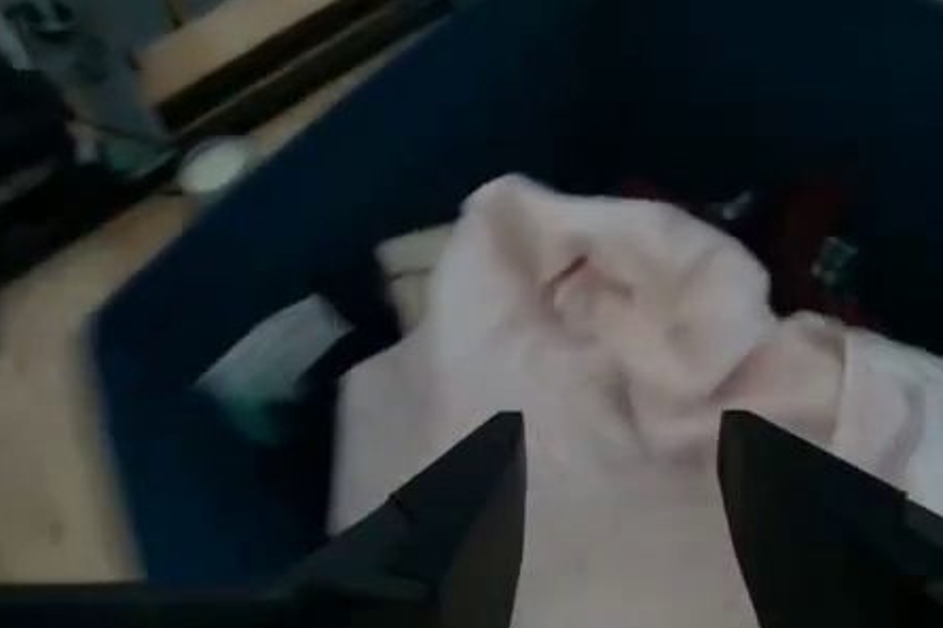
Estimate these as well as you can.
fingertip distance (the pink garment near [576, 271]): 12.4 cm
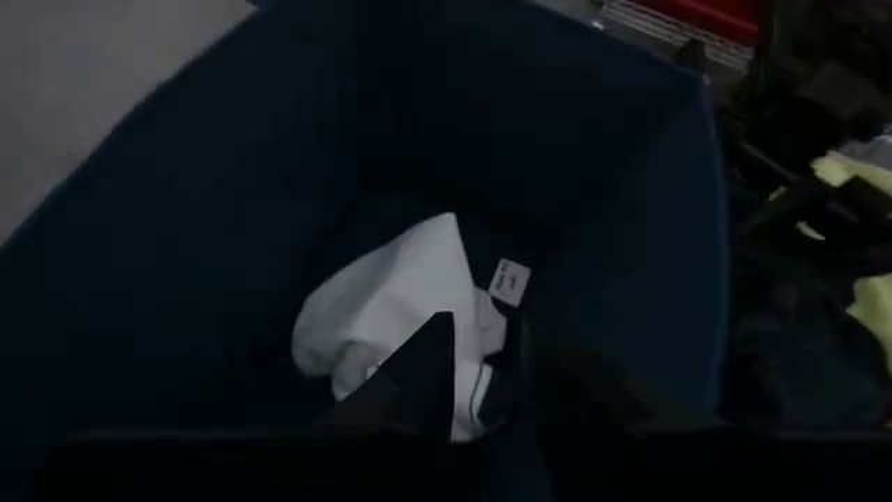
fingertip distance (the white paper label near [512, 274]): 37.6 cm
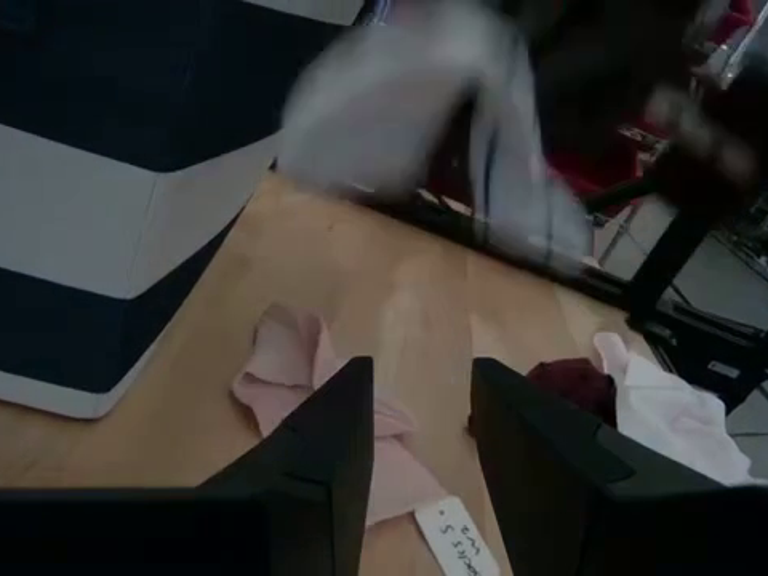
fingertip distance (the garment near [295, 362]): 27.7 cm
